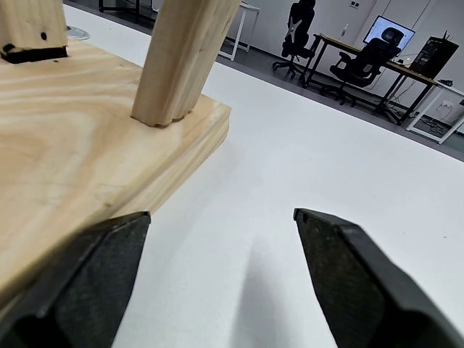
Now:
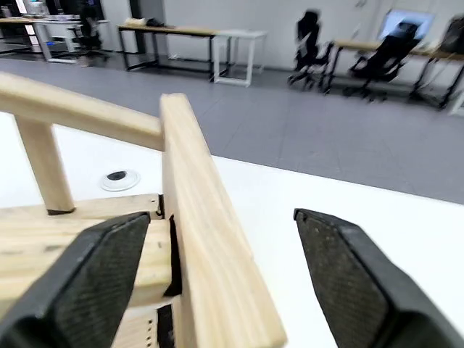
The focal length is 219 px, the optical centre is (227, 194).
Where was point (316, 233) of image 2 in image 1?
on the gripper
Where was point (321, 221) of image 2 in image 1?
on the gripper
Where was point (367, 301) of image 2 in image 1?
on the gripper
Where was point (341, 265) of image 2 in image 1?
on the gripper
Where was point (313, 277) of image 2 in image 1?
on the gripper
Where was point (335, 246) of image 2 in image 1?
on the gripper
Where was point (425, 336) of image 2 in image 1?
on the gripper
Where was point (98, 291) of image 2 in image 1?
on the gripper
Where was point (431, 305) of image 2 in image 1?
on the gripper
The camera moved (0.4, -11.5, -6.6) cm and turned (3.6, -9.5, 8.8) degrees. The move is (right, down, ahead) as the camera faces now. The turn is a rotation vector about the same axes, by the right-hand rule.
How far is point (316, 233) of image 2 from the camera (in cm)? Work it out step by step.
Same point in image 1: it moves with the camera, so can't triangulate
Depth ≈ 8.2 cm
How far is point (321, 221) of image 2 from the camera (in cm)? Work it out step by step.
Same point in image 1: it moves with the camera, so can't triangulate
Depth ≈ 7.9 cm
